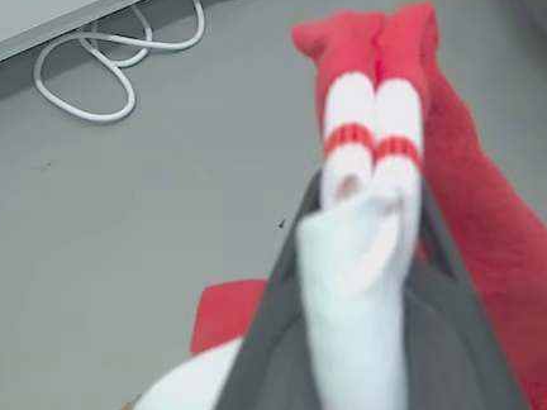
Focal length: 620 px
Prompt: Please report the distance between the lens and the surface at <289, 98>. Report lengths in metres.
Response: 0.638 m

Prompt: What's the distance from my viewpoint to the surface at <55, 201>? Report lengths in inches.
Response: 24.5 in

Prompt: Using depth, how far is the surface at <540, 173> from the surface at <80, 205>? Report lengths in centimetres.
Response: 42.5 cm

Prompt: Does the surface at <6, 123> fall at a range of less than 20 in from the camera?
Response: nope

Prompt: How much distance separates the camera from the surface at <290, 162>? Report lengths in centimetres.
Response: 59.3 cm

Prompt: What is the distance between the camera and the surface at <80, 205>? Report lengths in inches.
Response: 24.2 in

